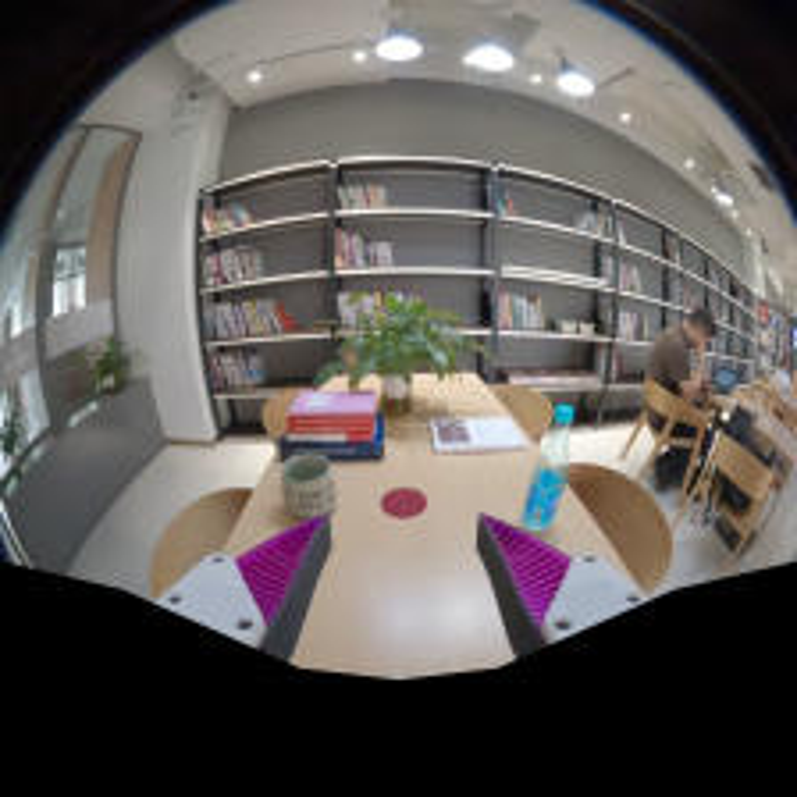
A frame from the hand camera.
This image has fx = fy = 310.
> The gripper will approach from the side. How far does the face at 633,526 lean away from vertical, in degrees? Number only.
28
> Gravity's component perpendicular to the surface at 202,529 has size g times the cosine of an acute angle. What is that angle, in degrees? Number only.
65
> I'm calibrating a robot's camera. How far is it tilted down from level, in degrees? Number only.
21
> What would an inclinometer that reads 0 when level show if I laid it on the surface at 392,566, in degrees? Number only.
0
